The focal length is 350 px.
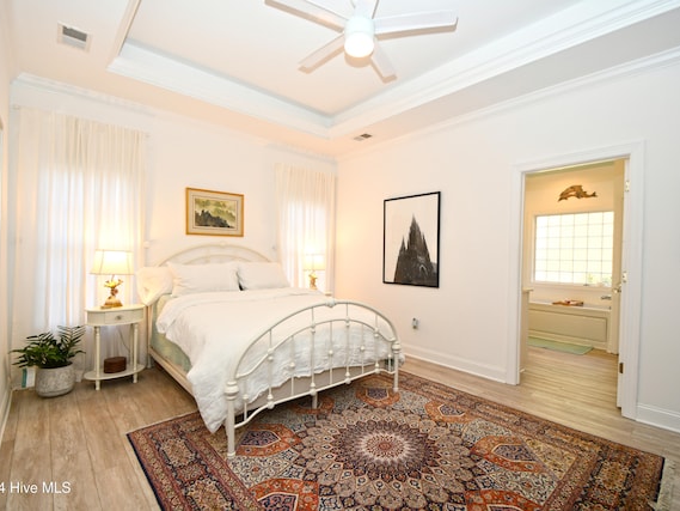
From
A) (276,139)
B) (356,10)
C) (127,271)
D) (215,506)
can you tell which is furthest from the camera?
(276,139)

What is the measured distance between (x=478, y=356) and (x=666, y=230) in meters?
1.95

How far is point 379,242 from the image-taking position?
190 inches

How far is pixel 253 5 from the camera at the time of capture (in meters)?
2.60

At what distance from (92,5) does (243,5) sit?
0.98m

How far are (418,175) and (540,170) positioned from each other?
1.39 meters

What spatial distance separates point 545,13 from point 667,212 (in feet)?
5.78

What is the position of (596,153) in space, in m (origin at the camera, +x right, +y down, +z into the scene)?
(2.18, -0.86, 2.91)

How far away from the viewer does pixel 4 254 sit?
274 centimetres

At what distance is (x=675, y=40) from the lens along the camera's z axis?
7.94 ft

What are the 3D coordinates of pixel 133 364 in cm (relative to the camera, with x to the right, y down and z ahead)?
(-203, 107, 342)

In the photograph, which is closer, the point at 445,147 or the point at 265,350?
the point at 265,350

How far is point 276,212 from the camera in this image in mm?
4819

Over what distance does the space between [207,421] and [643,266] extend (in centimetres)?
337

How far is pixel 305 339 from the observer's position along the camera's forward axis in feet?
8.28

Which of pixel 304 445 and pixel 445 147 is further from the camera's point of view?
pixel 445 147

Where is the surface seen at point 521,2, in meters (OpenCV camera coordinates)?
(1.32, -1.83, 2.49)

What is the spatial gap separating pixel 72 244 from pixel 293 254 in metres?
2.50

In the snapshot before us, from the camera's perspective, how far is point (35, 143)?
10.3 ft

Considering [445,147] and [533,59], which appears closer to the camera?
[533,59]

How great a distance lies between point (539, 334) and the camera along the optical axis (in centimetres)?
544

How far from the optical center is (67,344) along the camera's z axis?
3.09m

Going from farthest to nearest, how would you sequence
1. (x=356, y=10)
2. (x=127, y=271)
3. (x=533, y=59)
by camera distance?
(x=127, y=271) → (x=533, y=59) → (x=356, y=10)
